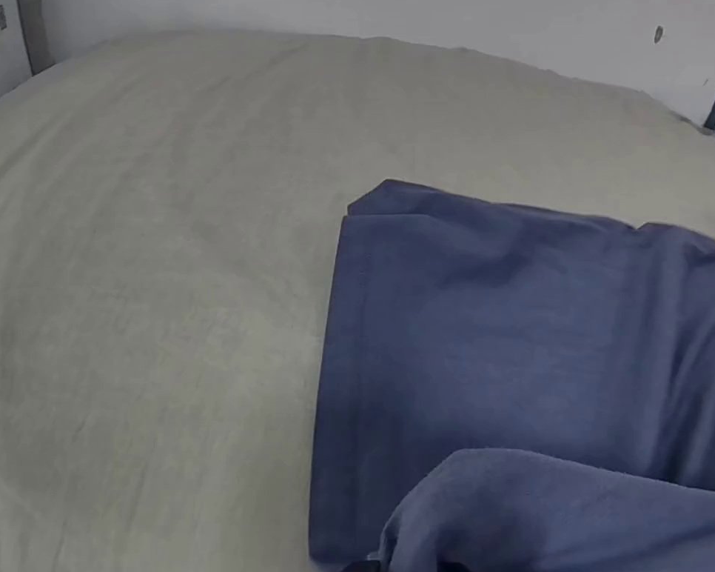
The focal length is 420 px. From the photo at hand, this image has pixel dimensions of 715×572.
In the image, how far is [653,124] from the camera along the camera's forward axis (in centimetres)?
63.1

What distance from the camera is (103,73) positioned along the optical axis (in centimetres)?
64.2

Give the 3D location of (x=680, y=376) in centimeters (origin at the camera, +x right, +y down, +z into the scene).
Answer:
(20.3, 4.7, 20.7)

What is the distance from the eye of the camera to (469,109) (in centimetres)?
48.5

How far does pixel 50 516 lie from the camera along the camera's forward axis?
0.147 meters

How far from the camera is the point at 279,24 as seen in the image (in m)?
0.908

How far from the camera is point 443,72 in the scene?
0.619 m

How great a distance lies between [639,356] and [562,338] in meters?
0.053

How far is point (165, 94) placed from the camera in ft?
1.641

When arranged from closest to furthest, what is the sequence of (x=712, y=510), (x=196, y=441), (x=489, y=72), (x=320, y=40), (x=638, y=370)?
(x=712, y=510) < (x=196, y=441) < (x=638, y=370) < (x=489, y=72) < (x=320, y=40)

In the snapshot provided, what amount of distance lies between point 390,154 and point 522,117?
24.0 centimetres

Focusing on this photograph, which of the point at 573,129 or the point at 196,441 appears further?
the point at 573,129

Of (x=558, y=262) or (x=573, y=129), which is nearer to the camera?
(x=558, y=262)

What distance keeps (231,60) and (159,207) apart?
44.7cm

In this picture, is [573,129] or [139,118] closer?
[139,118]

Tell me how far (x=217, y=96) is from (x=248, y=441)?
44.5 centimetres

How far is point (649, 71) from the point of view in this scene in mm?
791

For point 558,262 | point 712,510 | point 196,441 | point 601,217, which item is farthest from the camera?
point 601,217

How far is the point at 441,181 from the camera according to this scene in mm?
343

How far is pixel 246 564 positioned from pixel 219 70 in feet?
2.106

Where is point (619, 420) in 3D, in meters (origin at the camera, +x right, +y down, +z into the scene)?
(0.141, 0.067, 0.188)

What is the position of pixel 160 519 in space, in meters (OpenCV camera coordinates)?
(-0.090, 0.096, 0.153)

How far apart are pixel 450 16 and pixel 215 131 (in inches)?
28.37
